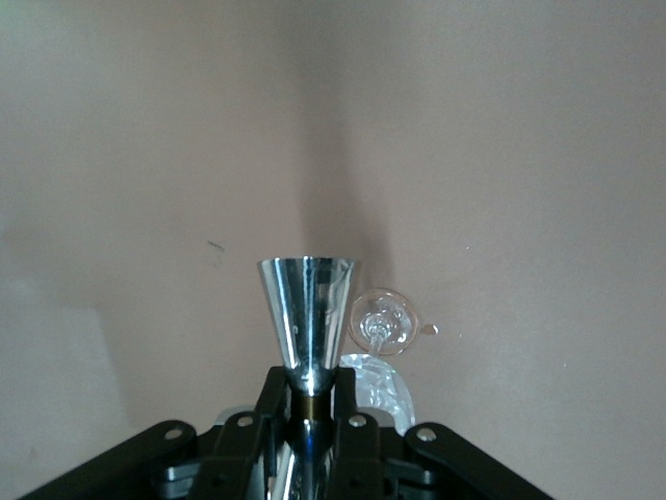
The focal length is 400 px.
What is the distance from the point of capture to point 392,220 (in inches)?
14.23

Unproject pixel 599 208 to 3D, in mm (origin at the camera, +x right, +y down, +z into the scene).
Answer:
(210, -36, 319)

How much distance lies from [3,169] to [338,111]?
1.280 ft

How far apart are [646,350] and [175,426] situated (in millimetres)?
386

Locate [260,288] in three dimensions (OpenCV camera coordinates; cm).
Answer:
(-7.7, 3.4, 41.4)

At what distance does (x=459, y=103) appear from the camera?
0.322m

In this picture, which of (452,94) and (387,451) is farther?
(452,94)

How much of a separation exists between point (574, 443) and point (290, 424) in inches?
14.09

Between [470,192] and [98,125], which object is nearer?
[470,192]

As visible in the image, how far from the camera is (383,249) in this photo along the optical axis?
37.1cm

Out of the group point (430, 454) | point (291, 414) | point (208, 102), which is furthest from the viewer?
point (208, 102)

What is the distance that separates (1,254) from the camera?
48.6 cm

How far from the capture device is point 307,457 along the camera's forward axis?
138mm

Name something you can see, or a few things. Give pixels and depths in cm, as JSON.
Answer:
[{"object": "steel jigger", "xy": [307, 318], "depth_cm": 14.0}]

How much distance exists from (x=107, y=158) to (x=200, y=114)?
0.120 m

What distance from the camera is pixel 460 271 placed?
360 millimetres

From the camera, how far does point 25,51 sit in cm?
40.1

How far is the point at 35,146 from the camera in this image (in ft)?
1.410
